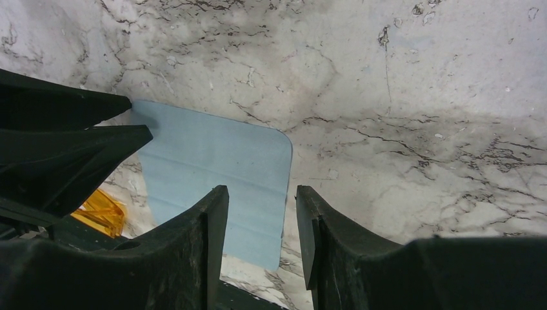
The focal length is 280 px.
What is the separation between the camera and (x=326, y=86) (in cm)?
15.6

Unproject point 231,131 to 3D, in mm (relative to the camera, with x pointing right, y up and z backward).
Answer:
(-31, 18, -195)

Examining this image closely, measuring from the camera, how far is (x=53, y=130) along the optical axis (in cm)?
18.8

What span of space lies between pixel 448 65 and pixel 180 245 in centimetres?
13.8

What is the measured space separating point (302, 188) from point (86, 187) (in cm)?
15.0

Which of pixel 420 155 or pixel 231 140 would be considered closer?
pixel 420 155

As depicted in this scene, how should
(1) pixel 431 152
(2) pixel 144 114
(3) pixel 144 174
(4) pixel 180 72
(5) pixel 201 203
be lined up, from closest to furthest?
(5) pixel 201 203, (1) pixel 431 152, (4) pixel 180 72, (2) pixel 144 114, (3) pixel 144 174

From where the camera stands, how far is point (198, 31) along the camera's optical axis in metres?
0.169

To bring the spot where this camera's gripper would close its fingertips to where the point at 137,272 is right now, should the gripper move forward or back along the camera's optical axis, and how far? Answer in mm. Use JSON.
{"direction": "back", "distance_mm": 98}

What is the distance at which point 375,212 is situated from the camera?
18.3 cm

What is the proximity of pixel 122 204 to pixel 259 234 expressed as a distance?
0.525 ft

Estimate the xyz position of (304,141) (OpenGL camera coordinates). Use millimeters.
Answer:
(18, 10, -178)

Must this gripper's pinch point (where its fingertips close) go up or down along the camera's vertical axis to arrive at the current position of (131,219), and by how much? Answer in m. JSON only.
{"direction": "down", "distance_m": 0.049}

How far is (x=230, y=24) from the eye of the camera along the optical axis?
0.160 m

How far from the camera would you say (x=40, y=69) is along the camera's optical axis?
0.788 feet

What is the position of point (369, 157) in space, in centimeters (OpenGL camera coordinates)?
(5.6, 0.0, -16.6)

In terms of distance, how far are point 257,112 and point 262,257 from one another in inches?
5.32

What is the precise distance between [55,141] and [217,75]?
97 millimetres

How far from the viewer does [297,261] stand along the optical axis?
0.233 m

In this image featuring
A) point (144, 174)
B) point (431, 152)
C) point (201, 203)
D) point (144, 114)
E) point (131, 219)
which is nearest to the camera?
point (201, 203)

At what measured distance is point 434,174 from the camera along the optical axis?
157mm

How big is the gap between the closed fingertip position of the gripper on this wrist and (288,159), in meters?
0.045

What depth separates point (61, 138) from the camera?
15.3 centimetres

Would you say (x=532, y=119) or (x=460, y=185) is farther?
(x=460, y=185)

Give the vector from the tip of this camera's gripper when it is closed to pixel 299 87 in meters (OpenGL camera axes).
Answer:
(0.021, 0.058, -0.013)

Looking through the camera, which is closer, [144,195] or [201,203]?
[201,203]

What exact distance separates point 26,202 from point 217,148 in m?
0.114
